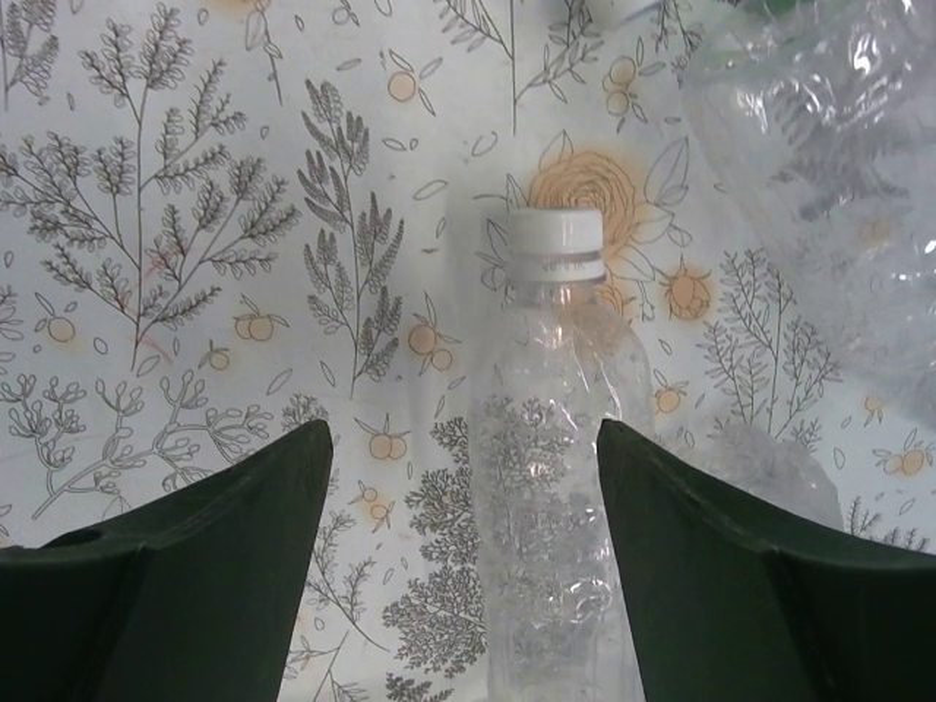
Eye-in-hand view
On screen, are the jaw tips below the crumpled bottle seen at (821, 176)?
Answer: Yes.
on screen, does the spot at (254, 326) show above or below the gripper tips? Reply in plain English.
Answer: The spot at (254, 326) appears above the gripper tips in the picture.
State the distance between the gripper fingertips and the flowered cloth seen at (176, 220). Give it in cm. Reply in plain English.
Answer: Distance from the claw tips to the flowered cloth seen at (176, 220) is estimated at 12.9 centimeters.
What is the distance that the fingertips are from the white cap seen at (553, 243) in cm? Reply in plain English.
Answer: The gap between the jaw tips and the white cap seen at (553, 243) is about 6.3 centimeters.
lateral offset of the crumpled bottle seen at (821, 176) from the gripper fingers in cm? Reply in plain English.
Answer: The lateral move that lines the hand up with the crumpled bottle seen at (821, 176) is 13.6 centimeters to the right.
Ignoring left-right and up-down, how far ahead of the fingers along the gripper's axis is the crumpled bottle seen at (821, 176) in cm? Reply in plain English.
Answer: The crumpled bottle seen at (821, 176) lies ahead of the gripper tips, along the gripper axis, by 11.3 centimeters.
